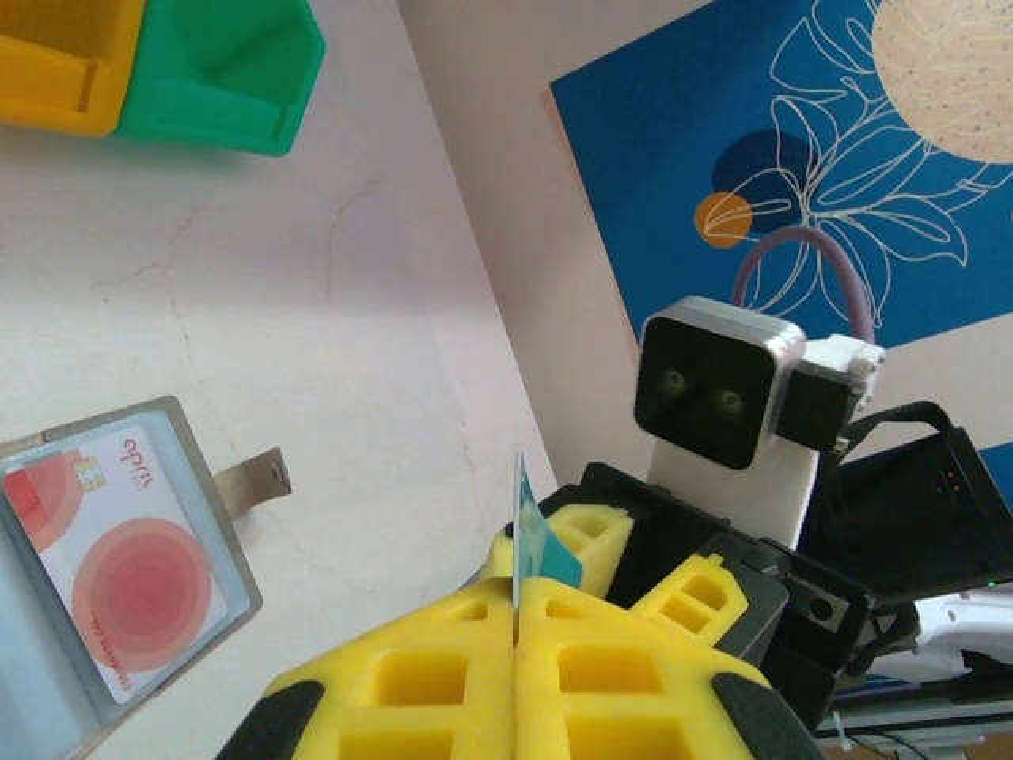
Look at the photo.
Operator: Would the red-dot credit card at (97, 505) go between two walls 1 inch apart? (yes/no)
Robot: No.
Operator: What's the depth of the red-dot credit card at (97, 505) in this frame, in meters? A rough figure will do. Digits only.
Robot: 0.22
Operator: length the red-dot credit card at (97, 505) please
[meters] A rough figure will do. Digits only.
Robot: 0.09
